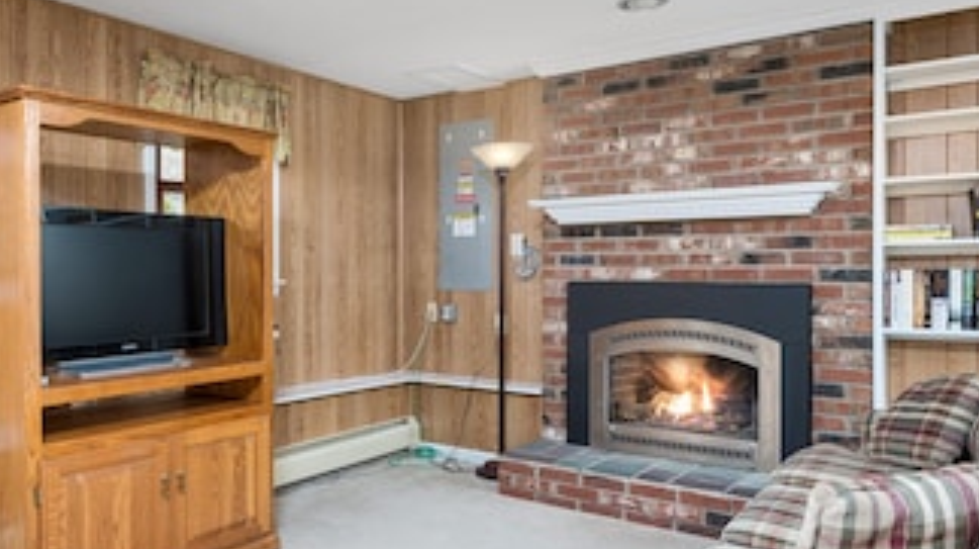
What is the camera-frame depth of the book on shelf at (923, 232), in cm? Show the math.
Opposite edges: (885, 234), (954, 233)
Physical span parallel to the image plane ≈ 30.3 cm
Span in pixels = sqrt((954 - 885)^2 + (234 - 233)^2) = 69 px
Focal length ≈ 810 px
Depth = focal length * physical span / span in pixels = 810 * 30.3 / 69 = 355.7 cm
